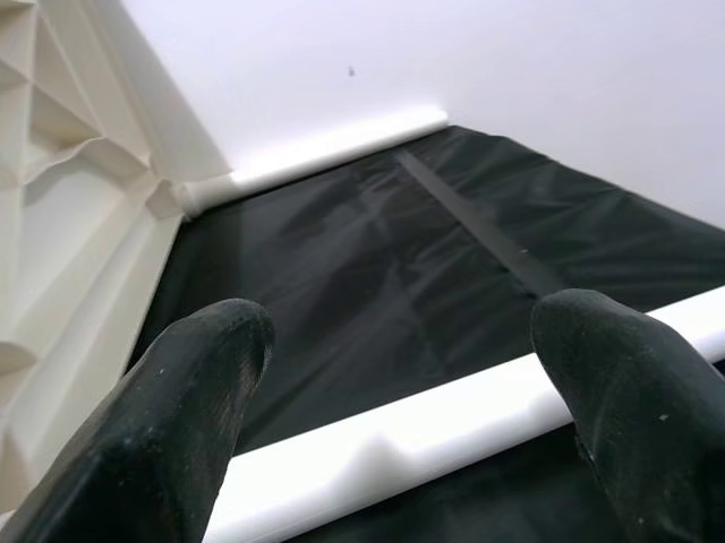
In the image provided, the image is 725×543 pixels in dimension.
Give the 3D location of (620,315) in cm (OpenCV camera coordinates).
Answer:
(4.4, 0.8, 7.7)

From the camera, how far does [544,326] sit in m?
0.10

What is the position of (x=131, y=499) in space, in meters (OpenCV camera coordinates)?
(-0.028, 0.029, 0.056)

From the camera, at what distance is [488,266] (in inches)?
13.56

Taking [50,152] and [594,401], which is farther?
[50,152]

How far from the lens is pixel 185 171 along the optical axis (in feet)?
2.02

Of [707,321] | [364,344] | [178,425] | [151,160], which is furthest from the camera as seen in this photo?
[151,160]

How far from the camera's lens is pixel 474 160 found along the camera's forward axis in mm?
544

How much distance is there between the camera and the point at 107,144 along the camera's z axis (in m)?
0.43

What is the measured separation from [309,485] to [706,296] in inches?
7.94

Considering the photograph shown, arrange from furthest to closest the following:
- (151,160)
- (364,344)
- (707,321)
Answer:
(151,160) > (364,344) > (707,321)

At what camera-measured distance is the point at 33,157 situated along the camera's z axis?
12.90 inches

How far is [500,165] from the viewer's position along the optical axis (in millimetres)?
505

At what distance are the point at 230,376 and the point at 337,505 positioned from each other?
12.6 cm

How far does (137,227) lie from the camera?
491 mm

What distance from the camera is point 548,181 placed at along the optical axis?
0.44 meters

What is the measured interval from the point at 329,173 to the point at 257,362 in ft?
1.87

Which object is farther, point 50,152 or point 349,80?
point 349,80

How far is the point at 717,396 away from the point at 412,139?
640mm

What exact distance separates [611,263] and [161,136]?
0.54 meters

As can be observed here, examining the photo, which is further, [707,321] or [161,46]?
[161,46]

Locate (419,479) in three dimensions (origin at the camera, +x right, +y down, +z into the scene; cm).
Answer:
(2.4, 8.6, 18.5)

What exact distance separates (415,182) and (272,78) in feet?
0.77
